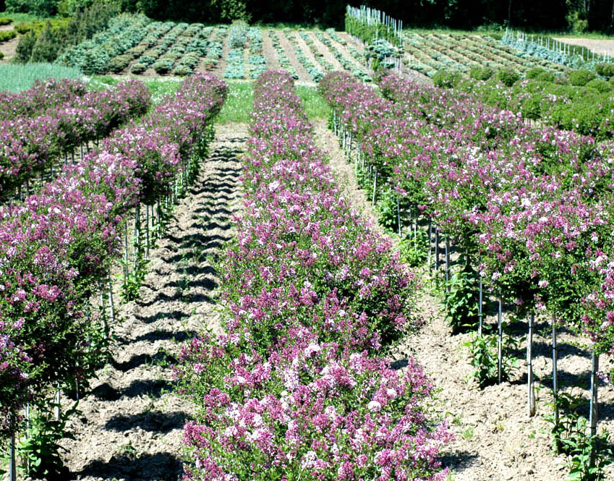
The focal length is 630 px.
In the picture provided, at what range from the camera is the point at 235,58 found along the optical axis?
56.5m

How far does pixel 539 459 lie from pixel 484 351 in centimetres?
205

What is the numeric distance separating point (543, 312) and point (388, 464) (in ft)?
13.7

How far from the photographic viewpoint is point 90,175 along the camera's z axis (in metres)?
11.1

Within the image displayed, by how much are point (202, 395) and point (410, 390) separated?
76.7 inches

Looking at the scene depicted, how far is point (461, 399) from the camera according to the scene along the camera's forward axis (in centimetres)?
913

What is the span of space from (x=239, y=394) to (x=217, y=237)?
10.9 meters

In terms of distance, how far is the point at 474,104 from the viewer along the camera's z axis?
19453 millimetres

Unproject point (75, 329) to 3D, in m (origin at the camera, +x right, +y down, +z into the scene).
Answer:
(-2.54, 0.98, 6.95)

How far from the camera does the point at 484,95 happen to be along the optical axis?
2481 cm

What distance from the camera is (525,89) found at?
25859mm

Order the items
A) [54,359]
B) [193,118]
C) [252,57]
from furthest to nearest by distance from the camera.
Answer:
[252,57], [193,118], [54,359]

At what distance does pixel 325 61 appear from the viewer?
55.7 m

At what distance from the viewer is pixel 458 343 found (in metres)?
10.8

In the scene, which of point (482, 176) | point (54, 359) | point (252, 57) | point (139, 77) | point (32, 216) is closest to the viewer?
point (54, 359)

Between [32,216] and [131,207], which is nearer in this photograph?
[32,216]

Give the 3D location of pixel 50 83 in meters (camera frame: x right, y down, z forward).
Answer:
(-9.98, -6.12, 24.64)

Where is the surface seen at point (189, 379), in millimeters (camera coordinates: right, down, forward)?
(-1098, 1301, 5922)

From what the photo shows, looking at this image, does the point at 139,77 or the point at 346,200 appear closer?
the point at 346,200

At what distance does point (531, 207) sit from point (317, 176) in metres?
3.69

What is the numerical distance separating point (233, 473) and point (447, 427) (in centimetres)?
168

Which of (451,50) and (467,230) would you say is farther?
(451,50)

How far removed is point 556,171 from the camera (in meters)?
13.3
